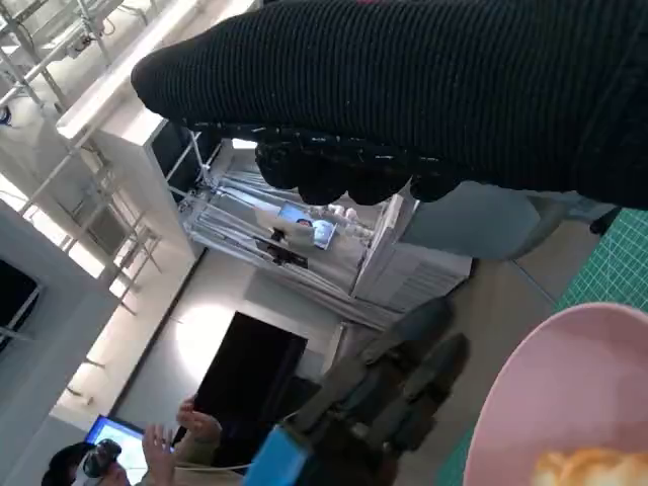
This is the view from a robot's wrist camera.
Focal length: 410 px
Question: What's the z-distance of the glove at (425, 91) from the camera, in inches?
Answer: Roughly 2.8 in.

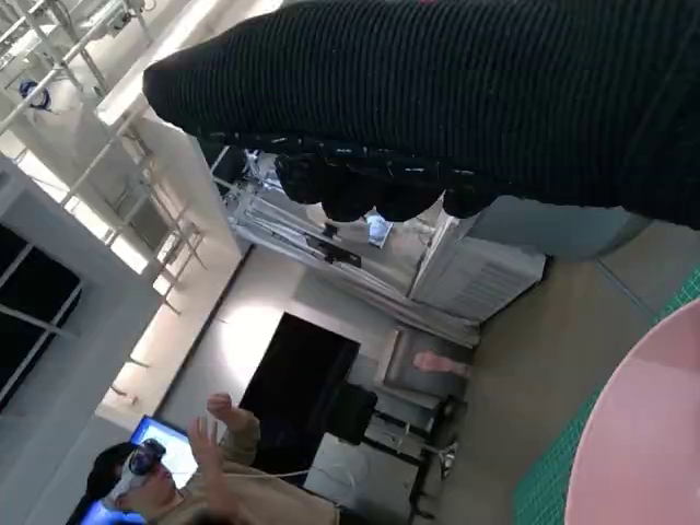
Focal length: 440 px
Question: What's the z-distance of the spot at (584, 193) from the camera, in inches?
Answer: Roughly 2.9 in.

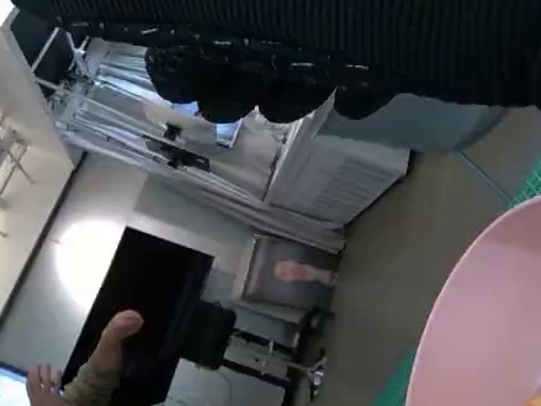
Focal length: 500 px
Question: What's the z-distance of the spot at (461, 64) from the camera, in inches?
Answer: Roughly 2.8 in.

